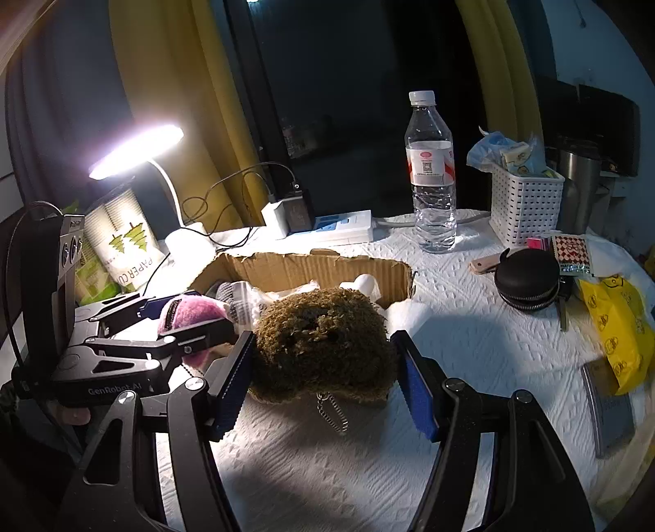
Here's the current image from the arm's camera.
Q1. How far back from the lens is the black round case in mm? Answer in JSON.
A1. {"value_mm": 201}

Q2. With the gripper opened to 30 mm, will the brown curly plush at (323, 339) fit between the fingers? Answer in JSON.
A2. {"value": false}

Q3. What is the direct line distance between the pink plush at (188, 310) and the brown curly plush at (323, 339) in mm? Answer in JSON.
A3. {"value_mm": 112}

